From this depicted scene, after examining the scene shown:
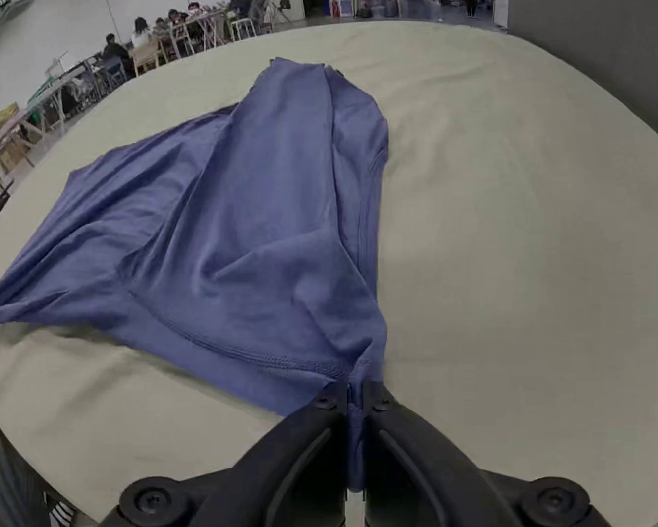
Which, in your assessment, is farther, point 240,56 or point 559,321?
point 240,56

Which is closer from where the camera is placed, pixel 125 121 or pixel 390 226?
pixel 390 226

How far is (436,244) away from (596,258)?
0.469 ft

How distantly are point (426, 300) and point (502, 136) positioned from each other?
0.232 meters

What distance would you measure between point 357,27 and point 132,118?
2.611 ft

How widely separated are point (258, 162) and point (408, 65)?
419mm

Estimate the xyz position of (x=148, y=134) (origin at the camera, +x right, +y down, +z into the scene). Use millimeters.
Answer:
(-324, -228, 405)

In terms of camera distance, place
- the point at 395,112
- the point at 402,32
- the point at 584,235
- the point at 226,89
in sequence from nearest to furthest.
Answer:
the point at 584,235
the point at 395,112
the point at 226,89
the point at 402,32

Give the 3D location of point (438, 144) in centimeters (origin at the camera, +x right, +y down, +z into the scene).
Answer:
(10.8, -12.2, 25.4)

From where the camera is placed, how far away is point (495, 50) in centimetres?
53.0

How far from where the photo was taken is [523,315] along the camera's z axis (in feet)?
0.507

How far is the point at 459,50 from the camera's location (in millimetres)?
509

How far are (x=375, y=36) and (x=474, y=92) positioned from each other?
49.1 cm

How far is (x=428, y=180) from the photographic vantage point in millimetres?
223

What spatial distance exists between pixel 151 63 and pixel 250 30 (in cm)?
194.7

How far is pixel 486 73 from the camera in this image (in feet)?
1.305

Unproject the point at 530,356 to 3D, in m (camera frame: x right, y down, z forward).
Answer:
(0.130, 0.061, 0.145)

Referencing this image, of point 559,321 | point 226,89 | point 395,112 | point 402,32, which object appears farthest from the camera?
point 402,32

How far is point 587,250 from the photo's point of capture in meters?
0.162

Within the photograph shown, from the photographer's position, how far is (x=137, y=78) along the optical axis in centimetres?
103.8

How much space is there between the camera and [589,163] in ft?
0.722

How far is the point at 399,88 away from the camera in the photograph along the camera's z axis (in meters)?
0.352

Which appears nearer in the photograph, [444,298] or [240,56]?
[444,298]
